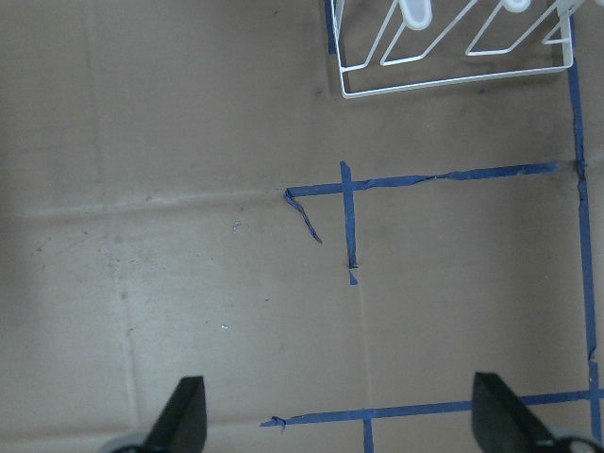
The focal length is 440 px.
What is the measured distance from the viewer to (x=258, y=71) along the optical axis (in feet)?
1.475

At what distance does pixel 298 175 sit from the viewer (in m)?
0.454

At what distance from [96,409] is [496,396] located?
467 millimetres

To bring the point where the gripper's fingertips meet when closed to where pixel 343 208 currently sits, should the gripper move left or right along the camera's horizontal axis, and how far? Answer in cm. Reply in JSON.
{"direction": "right", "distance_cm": 3.0}

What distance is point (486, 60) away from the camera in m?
0.443

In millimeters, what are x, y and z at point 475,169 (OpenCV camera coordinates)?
(175, -58, 449)

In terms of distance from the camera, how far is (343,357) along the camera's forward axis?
0.462 meters

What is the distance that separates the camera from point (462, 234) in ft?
1.485

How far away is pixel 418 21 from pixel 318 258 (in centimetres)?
24.7

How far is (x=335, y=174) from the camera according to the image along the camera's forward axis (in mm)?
453

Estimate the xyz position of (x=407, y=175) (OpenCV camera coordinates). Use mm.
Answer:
(106, -53, 451)

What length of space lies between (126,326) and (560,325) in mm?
454

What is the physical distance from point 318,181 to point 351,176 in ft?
0.113

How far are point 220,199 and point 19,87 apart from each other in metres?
0.241

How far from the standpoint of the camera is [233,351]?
1.524ft

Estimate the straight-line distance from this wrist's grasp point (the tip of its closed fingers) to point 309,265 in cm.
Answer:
29.8

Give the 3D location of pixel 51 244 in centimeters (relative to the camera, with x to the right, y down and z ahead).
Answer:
(-26.7, 1.9, 46.3)

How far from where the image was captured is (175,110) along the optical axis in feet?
1.488

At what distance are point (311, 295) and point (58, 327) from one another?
273 mm

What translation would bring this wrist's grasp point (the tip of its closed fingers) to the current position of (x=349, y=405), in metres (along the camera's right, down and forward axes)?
(0.036, 0.132, 0.304)

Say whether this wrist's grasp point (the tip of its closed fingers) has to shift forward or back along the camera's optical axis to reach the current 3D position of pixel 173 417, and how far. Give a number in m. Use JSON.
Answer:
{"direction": "back", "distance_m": 0.041}

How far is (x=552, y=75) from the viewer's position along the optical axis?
443 millimetres
